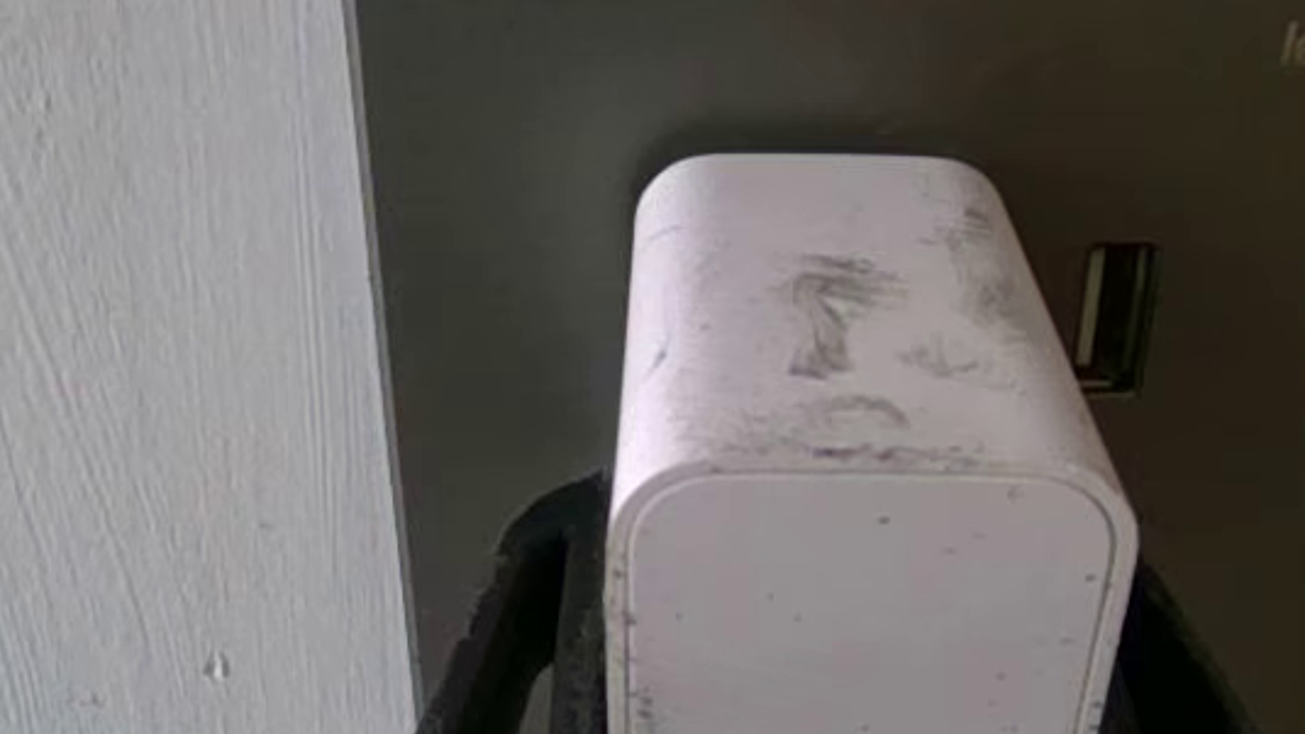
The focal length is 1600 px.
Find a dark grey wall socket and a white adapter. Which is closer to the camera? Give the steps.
Dark grey wall socket: pixel (1201, 110), depth ≈ 12.1 cm
White adapter: pixel (876, 537), depth ≈ 9.2 cm
Comparison: 9.2 < 12.1
Closer to the camera: white adapter
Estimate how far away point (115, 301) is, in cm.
13.5
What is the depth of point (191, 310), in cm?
13.5
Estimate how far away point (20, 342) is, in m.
0.14
